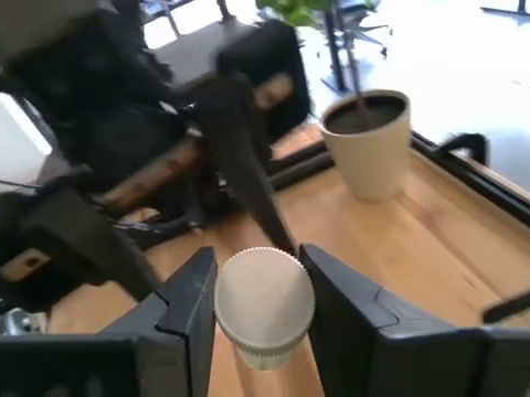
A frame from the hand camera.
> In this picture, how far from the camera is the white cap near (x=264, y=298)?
9 cm.
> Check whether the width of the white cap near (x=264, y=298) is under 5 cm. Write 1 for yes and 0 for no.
1
